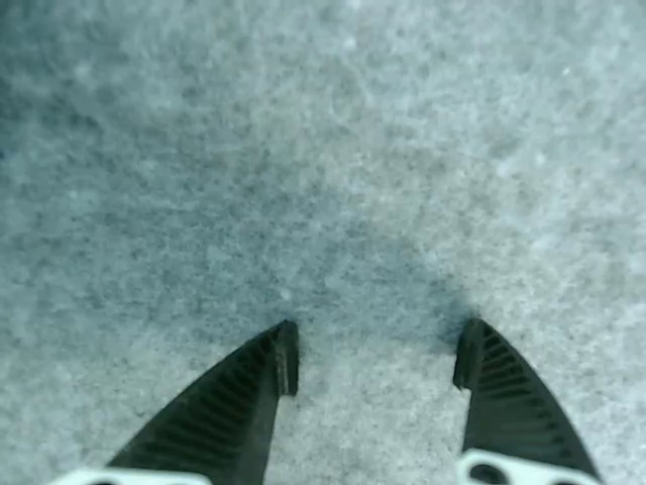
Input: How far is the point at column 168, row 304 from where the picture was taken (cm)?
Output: Approximately 11 centimeters
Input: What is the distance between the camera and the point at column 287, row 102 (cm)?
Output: Approximately 10 centimeters
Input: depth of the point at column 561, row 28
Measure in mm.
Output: Approximately 95 millimeters
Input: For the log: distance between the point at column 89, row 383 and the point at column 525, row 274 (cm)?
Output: Approximately 12 centimeters
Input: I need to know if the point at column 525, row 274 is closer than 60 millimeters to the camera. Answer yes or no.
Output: No
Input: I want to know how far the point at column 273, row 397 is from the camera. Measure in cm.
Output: Approximately 10 centimeters
